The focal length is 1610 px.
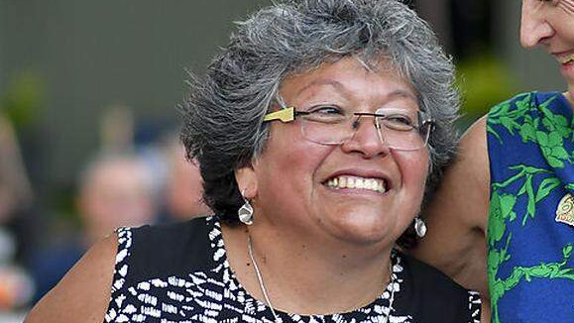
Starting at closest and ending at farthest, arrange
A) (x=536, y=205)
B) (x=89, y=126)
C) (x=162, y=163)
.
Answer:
(x=536, y=205), (x=162, y=163), (x=89, y=126)

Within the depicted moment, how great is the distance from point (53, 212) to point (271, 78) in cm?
1057

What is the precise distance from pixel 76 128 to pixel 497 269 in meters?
11.4

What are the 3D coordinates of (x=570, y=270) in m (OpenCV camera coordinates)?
(0.41, 0.16, 2.29)

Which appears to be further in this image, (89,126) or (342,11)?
(89,126)

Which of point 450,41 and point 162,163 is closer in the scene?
point 162,163

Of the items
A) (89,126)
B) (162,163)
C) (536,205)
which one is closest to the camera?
(536,205)

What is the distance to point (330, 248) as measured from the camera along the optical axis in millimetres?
2592

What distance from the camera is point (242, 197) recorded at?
8.97 feet

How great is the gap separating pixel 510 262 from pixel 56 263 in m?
3.59

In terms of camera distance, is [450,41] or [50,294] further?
[450,41]

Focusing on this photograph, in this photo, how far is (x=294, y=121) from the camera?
8.47 ft

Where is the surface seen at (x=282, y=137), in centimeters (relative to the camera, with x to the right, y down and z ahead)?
(-1, -4, 259)

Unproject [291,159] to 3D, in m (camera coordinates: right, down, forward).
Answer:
(0.01, 0.00, 2.57)

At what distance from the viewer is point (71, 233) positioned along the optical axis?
925 centimetres

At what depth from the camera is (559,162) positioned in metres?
2.37

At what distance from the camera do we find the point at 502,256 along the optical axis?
94.4 inches

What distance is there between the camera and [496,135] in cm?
251

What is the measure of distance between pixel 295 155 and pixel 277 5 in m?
0.31

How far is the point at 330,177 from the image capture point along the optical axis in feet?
8.35

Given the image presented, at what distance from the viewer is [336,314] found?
2.63m

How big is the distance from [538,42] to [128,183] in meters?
4.13

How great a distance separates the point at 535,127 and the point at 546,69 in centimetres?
1117
